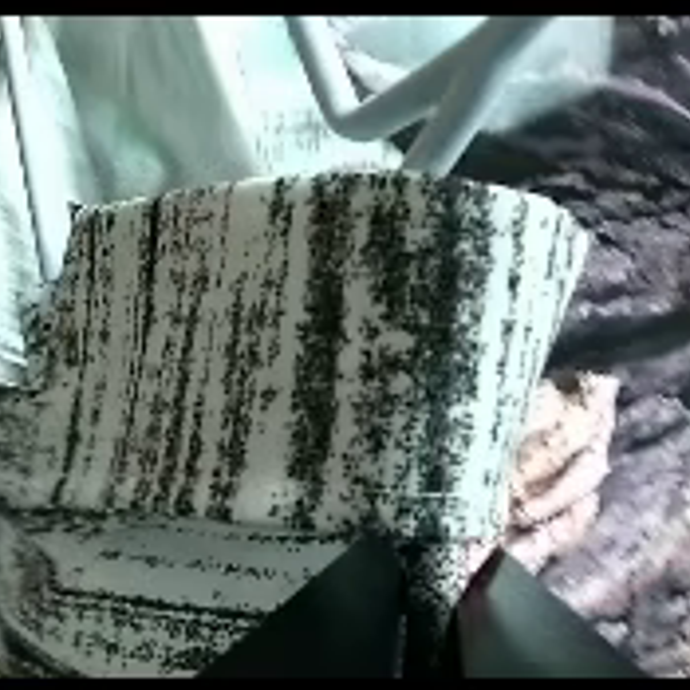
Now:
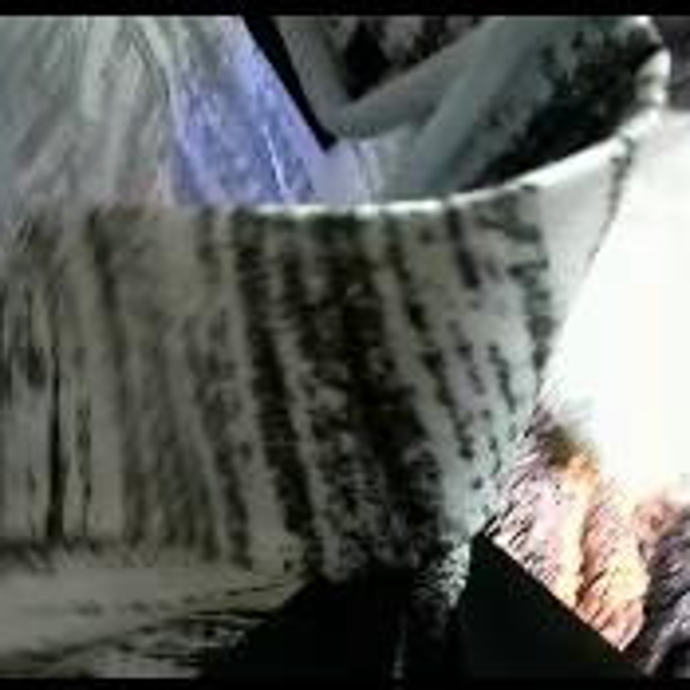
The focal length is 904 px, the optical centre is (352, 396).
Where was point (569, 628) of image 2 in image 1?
on the gripper
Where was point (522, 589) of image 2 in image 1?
on the gripper
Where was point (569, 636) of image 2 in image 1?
on the gripper
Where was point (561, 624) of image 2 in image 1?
on the gripper
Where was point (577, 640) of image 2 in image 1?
on the gripper
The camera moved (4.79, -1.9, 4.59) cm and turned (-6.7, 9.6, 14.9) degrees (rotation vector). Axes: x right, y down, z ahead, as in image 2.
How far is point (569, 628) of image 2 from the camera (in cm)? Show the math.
In image 1: it moves with the camera, so can't triangulate
Depth: about 11.6 cm
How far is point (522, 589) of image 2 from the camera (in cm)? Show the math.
In image 1: it moves with the camera, so can't triangulate
Depth: about 12.6 cm
